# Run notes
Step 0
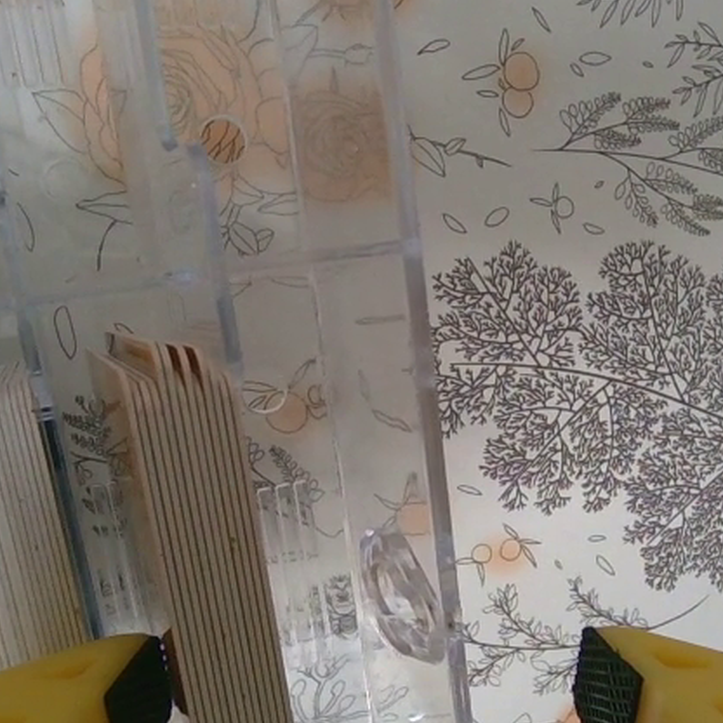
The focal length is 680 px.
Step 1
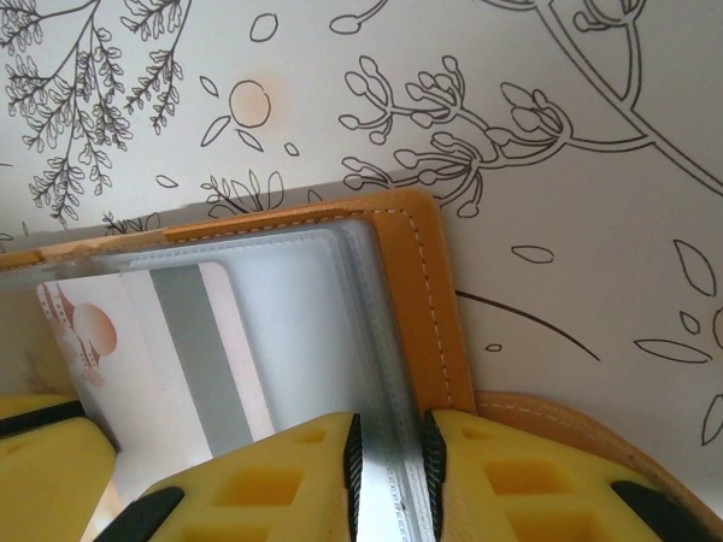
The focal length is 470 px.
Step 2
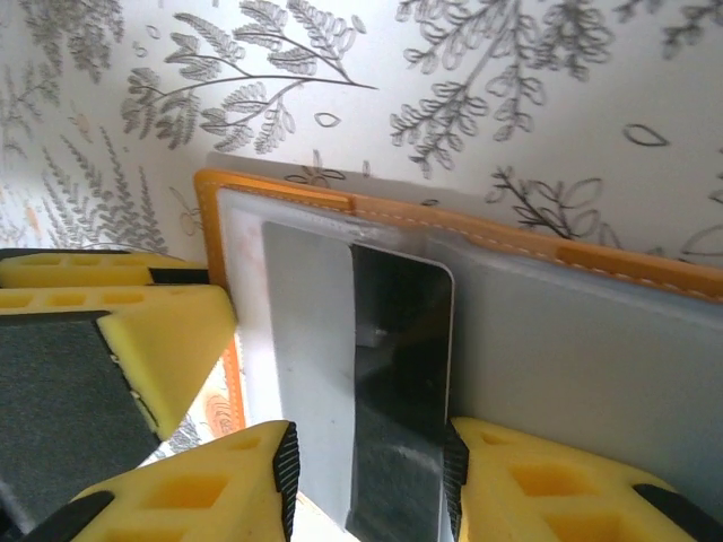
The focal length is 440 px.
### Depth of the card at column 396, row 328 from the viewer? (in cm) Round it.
9 cm

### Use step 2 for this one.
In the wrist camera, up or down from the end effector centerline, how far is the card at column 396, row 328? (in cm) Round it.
2 cm up

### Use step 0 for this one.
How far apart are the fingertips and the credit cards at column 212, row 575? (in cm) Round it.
3 cm

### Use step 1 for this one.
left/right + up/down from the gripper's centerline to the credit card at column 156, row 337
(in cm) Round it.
5 cm to the left; 1 cm up

